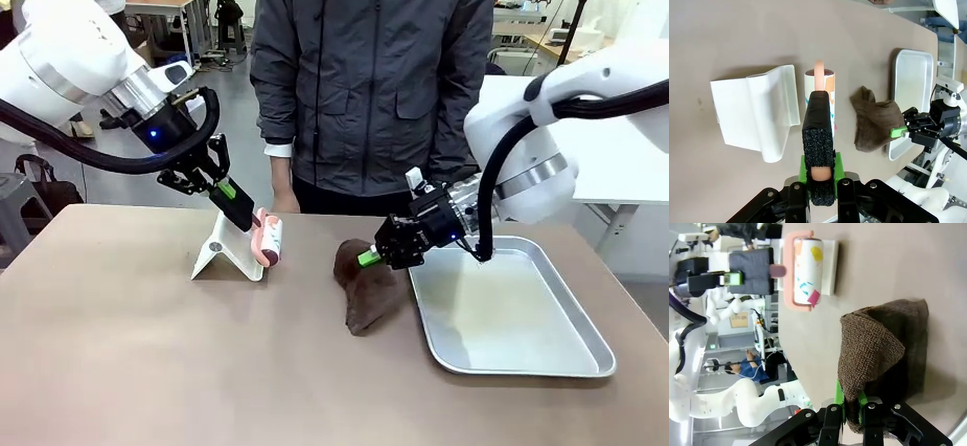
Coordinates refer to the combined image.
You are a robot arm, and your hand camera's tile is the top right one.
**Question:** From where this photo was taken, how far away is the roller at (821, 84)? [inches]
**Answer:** 7.8

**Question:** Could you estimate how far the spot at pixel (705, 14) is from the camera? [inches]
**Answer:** 7.3

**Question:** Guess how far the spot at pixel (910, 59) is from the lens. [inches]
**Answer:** 20.0

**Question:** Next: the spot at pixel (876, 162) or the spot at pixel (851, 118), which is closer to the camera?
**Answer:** spot at pixel (851, 118)

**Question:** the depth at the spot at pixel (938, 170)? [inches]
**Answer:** 74.6

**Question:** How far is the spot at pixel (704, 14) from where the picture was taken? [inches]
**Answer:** 7.3

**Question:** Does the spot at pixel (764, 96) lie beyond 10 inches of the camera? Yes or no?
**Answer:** No

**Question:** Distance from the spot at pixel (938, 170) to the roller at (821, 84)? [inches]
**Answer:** 98.7

